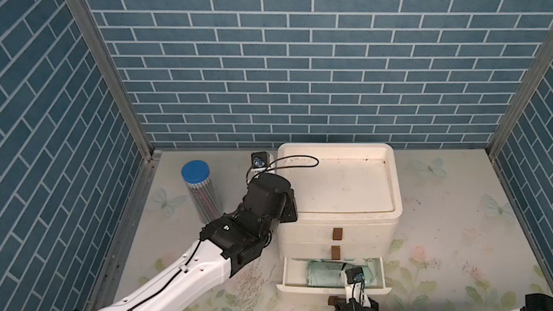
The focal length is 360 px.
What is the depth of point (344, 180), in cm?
84.3
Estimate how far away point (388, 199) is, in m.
0.805
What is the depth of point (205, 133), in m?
1.228
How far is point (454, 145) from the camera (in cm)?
127.4
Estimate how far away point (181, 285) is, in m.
0.486
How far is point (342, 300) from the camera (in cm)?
79.3
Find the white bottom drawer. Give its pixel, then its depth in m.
(296, 274), 0.942 m
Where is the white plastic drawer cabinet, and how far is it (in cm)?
(348, 194), 81.4 cm
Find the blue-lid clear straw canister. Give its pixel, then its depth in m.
(196, 172), 0.903 m
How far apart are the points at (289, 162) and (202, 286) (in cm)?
43.0
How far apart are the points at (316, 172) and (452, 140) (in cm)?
63.4
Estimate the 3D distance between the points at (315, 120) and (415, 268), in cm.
55.2
